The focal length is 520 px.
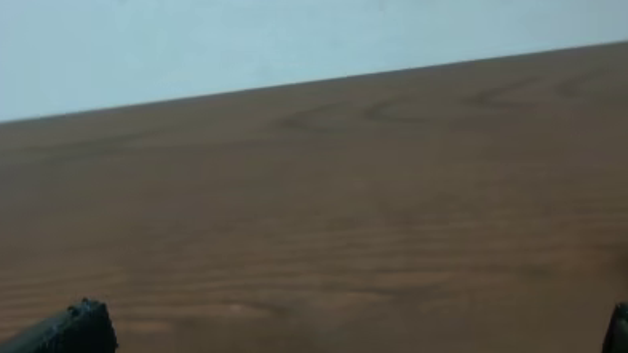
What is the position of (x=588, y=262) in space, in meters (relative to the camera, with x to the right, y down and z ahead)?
(0.174, 0.055, 0.319)

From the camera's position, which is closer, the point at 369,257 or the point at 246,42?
the point at 369,257

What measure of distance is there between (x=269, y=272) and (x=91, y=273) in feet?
0.421

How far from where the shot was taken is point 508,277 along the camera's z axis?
321 millimetres

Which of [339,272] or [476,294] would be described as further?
[339,272]

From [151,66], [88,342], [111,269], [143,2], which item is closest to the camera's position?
[88,342]

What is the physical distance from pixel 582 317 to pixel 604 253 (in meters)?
0.059

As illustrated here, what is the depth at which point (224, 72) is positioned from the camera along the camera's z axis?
60.0cm

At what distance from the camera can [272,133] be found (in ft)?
1.705

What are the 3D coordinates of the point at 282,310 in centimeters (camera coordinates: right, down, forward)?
(-1.9, 8.2, 32.7)

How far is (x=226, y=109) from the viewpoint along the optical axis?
1.904 ft

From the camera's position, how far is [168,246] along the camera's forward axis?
39.4 cm

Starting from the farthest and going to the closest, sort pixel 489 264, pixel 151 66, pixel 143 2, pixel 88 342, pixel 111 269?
pixel 151 66, pixel 143 2, pixel 111 269, pixel 489 264, pixel 88 342

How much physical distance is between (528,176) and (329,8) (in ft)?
0.941

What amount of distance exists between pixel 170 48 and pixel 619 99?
1.553 feet

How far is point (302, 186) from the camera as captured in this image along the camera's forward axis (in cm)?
43.5

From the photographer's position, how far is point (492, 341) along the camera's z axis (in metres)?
0.285

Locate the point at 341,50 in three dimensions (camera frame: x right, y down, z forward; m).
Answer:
(0.032, -0.145, 0.588)

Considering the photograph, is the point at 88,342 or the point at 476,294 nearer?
the point at 88,342

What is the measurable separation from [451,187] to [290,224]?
0.423ft

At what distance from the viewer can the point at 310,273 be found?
0.349 meters

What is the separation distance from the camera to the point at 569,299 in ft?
0.981

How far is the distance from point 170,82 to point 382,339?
16.57 inches
